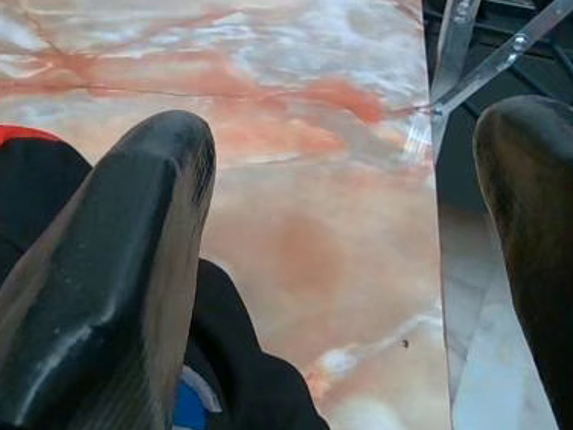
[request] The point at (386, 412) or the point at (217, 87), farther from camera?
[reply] point at (217, 87)
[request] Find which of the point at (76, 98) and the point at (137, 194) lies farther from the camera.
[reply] point at (76, 98)
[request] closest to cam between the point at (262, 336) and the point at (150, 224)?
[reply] point at (150, 224)
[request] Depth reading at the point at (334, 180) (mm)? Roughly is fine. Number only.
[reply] 326
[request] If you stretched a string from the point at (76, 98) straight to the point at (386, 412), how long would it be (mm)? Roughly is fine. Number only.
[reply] 244
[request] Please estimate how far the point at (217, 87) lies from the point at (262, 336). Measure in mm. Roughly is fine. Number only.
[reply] 194
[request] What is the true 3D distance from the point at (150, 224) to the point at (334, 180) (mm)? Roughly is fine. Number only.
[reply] 266
